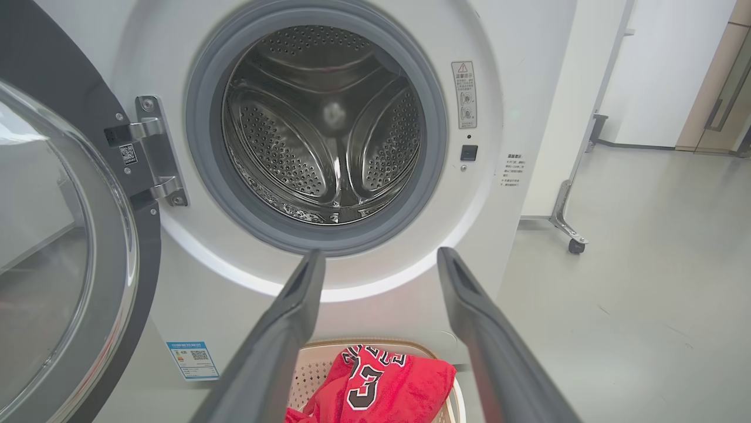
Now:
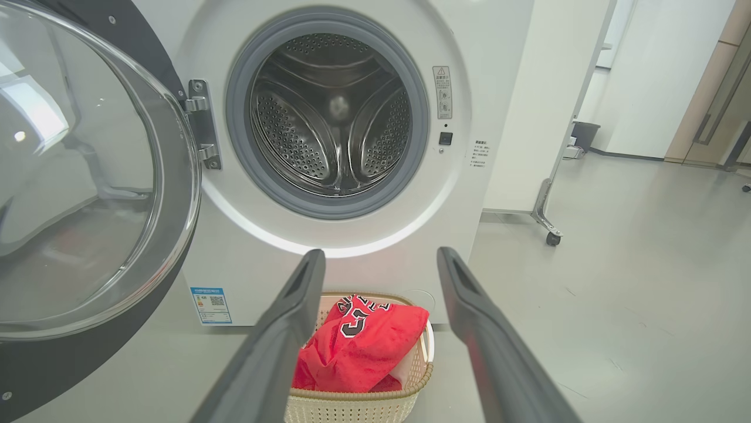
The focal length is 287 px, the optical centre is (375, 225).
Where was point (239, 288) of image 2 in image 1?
[224, 341]
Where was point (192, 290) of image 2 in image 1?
[169, 345]
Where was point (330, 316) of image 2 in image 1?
[333, 371]
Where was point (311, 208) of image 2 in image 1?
[305, 245]
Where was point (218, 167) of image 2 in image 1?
[184, 203]
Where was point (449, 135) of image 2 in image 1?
[473, 148]
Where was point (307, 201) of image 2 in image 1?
[299, 237]
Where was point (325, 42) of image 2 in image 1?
[311, 37]
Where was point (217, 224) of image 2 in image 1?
[188, 268]
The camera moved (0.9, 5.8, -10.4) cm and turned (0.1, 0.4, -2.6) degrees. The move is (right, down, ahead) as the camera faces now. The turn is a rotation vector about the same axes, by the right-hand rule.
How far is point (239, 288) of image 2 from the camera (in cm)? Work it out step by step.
Match in image 1: (224, 341)
Lens distortion: small
With the camera's turn undone = (224, 341) rotated by (-0.1, -0.4, 2.6) degrees = (216, 335)
Parallax in y = 335 - 288 = 47 px
Pixels from centre = 335 - 225 = 110 px
Depth = (focal length * move down - pixels from centre * move ahead) / parallax = (287 * 5.8 - 110 * (-10.4)) / 47 = (1664.6 - (-1144)) / 47 = 2808.6 / 47 = 59.8 cm
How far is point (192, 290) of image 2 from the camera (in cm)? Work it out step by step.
Match in image 1: (169, 345)
Lens distortion: small
With the camera's turn undone = (169, 345) rotated by (-0.1, -0.4, 2.6) degrees = (161, 337)
Parallax in y = 337 - 290 = 47 px
Pixels from centre = 337 - 225 = 112 px
Depth = (focal length * move down - pixels from centre * move ahead) / parallax = (287 * 5.8 - 112 * (-10.4)) / 47 = (1664.6 - (-1164.8)) / 47 = 2829.4 / 47 = 60.2 cm
